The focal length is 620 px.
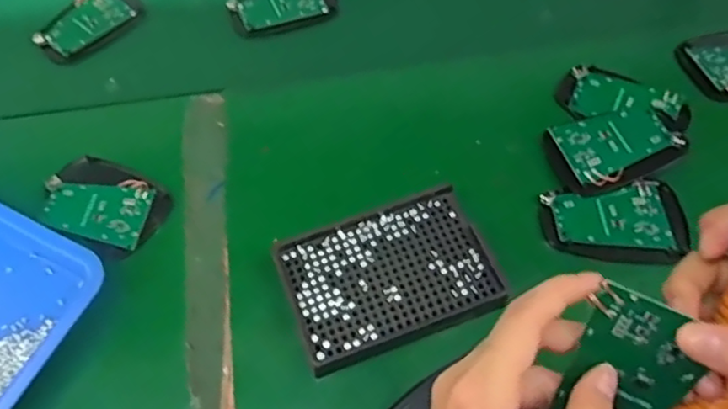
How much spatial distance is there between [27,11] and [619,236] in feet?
1.821

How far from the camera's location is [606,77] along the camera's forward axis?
51.2 cm

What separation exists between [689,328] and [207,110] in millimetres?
382

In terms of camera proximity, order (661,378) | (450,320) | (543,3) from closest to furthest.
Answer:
(661,378) → (450,320) → (543,3)

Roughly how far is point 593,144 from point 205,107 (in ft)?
1.012

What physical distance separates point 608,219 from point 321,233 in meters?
0.205

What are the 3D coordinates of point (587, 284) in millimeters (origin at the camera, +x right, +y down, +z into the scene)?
(90, 32, 258)

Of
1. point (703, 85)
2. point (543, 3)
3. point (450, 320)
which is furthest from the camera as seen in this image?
point (543, 3)

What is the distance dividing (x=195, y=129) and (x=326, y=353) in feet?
0.709

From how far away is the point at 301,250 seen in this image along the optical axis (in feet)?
1.418

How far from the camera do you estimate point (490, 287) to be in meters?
0.419

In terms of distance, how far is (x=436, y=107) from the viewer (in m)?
0.508

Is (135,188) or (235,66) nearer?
(135,188)

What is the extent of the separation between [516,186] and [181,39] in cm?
31.9

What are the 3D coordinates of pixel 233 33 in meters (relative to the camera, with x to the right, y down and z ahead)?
(-0.119, -0.157, 0.547)

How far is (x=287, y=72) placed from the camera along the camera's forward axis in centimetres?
53.5

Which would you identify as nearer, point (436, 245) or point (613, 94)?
point (436, 245)

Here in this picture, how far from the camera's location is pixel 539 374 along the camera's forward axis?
282mm

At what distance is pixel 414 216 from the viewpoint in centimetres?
44.6

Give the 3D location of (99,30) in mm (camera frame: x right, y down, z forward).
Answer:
(-245, -161, 547)

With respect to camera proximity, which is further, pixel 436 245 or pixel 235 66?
pixel 235 66

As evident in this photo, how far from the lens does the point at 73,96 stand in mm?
524

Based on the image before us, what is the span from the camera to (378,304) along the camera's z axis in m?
0.416
